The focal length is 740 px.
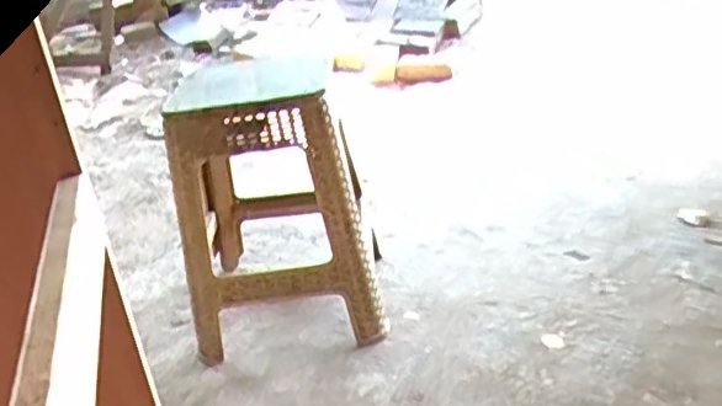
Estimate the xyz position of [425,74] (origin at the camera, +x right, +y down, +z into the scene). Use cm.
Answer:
(21.6, -43.0, 247.5)

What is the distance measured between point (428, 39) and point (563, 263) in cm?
148.2

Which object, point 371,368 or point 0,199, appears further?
point 371,368

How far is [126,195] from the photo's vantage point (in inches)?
80.00

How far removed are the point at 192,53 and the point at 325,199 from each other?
5.835ft

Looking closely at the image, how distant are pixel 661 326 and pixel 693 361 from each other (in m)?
0.089

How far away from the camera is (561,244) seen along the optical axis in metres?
1.727

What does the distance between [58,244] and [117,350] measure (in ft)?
0.648

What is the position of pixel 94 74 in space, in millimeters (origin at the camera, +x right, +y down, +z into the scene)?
(-993, -479, 2758)

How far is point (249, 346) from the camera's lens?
1.390 metres

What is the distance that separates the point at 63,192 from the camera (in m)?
0.502

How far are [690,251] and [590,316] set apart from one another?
0.302 metres

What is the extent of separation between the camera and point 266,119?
120.4cm

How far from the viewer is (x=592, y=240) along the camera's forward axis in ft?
4.927

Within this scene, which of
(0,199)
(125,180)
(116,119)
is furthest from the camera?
(116,119)

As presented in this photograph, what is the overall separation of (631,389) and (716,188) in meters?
0.897

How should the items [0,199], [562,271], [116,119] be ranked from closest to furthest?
[0,199] → [562,271] → [116,119]

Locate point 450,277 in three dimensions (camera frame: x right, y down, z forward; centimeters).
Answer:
(17.6, 14.7, 146.1)

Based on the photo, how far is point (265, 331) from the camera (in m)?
1.414

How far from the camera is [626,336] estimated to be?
126.9 centimetres

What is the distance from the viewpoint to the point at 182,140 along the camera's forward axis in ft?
3.888

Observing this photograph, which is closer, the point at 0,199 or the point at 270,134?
the point at 0,199

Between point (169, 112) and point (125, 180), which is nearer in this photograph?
point (169, 112)
